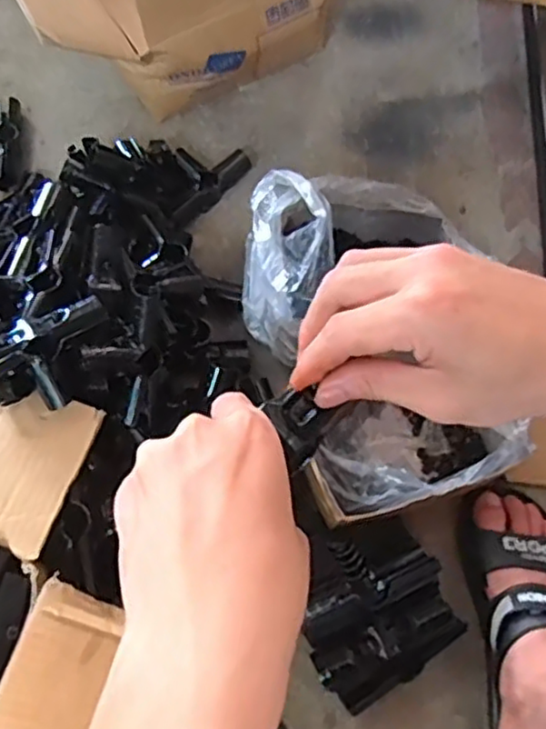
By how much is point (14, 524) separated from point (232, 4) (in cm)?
64.0

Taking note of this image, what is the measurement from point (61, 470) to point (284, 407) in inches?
12.02

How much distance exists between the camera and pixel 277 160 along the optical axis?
0.873 meters

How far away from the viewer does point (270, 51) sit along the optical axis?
87.1 cm

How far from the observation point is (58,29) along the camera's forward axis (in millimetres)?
685

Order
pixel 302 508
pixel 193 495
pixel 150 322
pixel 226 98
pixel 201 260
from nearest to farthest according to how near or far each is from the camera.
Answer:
1. pixel 193 495
2. pixel 150 322
3. pixel 302 508
4. pixel 201 260
5. pixel 226 98

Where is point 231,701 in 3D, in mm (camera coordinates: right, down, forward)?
(-14, 106, 230)

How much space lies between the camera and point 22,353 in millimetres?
565

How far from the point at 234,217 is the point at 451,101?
1.210 ft

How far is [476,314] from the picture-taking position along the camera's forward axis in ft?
0.934

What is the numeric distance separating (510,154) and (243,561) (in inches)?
32.02

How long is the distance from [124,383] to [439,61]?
684 mm

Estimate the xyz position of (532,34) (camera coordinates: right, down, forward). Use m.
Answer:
(0.386, -0.490, 0.968)

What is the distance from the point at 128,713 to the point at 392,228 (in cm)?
65.6

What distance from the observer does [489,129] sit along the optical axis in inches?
36.59

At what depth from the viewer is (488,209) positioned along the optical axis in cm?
87.1

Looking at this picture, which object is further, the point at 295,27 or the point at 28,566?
the point at 295,27

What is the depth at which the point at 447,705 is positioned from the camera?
0.673 meters

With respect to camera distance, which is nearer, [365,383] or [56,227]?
[365,383]

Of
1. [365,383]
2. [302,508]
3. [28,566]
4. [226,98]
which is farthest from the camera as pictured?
[226,98]

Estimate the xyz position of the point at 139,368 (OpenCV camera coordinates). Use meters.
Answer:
(-0.123, 0.002, 0.616)

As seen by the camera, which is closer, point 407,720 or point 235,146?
point 407,720

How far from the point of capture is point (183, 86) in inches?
33.60
